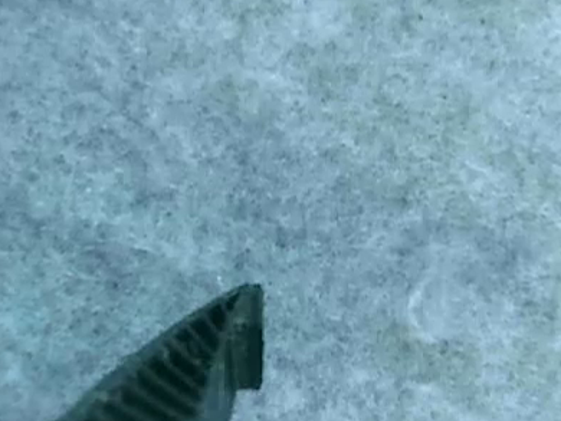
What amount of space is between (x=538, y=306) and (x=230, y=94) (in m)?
0.082

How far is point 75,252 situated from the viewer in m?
0.140

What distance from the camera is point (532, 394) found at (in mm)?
138

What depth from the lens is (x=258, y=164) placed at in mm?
143

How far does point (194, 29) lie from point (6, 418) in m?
0.091

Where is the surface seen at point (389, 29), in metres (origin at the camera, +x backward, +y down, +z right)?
(-0.148, -0.042, 0.025)

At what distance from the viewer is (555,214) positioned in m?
0.141

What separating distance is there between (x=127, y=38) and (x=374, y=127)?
59 millimetres

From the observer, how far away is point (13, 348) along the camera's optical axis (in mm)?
138

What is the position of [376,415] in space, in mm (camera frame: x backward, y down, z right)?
(-137, 43, 20)

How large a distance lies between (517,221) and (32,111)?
0.109 meters

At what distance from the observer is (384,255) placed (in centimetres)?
14.1

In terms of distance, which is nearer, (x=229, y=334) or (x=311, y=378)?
(x=229, y=334)

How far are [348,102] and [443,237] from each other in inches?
1.45

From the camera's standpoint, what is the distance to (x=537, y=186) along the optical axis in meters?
0.142

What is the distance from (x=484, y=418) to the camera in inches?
5.39

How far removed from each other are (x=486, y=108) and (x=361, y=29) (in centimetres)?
3.4

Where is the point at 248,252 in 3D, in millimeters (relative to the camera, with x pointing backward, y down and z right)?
(-141, 9, -7)

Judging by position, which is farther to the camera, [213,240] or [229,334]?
[213,240]

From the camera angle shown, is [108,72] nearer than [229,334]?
No

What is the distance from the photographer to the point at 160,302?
5.47 inches
